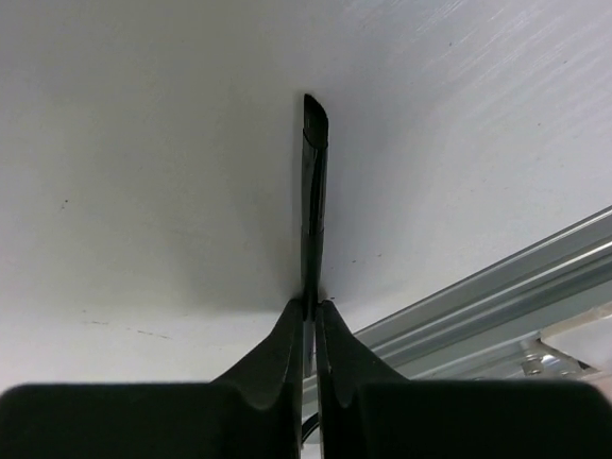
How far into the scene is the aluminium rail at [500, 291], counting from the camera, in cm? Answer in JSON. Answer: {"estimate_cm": 16.5}
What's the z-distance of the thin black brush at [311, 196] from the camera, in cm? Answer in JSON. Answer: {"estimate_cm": 9.9}
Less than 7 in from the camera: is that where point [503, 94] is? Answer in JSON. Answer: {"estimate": true}
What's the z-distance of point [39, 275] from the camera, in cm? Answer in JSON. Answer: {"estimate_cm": 11.4}
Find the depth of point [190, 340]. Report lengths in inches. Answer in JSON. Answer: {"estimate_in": 6.4}
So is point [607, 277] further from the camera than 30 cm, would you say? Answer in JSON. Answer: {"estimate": false}
